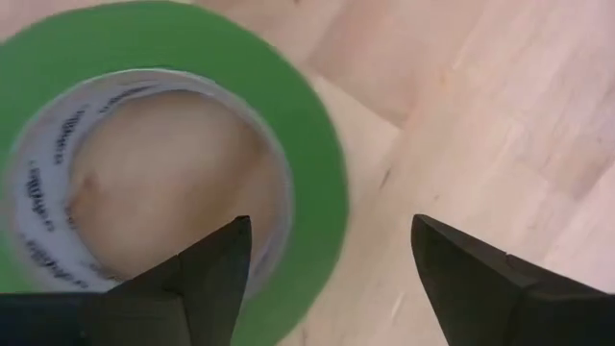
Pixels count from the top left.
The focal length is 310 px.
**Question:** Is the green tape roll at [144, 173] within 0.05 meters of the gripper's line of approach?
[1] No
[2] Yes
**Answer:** 1

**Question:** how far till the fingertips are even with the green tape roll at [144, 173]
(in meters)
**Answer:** 0.012 meters

